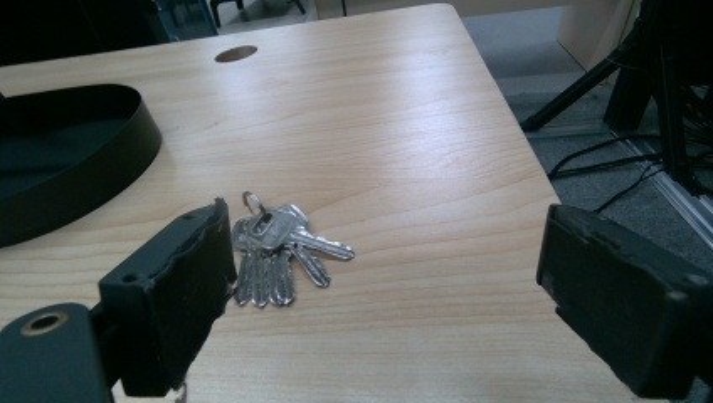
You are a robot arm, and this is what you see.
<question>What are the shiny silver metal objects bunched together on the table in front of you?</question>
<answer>A bunch of keys</answer>
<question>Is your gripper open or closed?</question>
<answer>It is open</answer>
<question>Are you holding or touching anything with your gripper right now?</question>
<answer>No, nothing is held between the gripper's jaws.</answer>
<question>From where this photo was taken, how far away is the keys seen at <278, 252>?</question>
<answer>17.4 centimeters</answer>
